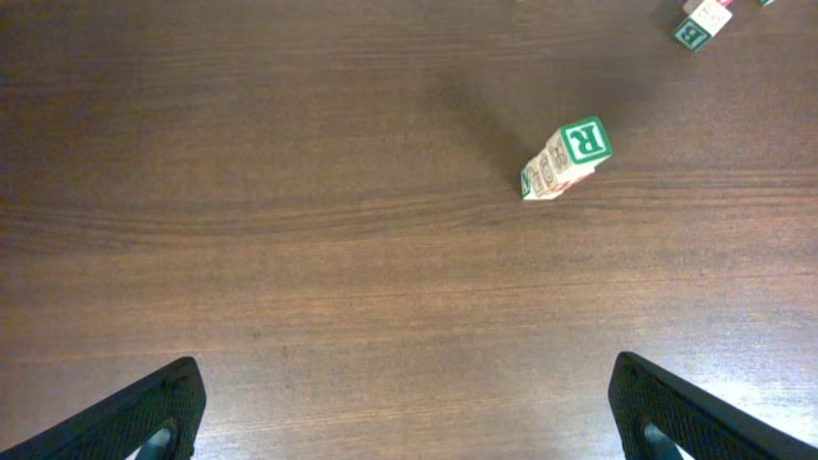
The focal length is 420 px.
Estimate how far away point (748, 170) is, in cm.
40.8
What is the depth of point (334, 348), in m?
0.385
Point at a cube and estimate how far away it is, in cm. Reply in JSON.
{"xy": [578, 146], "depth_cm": 28.7}
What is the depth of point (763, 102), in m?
0.419
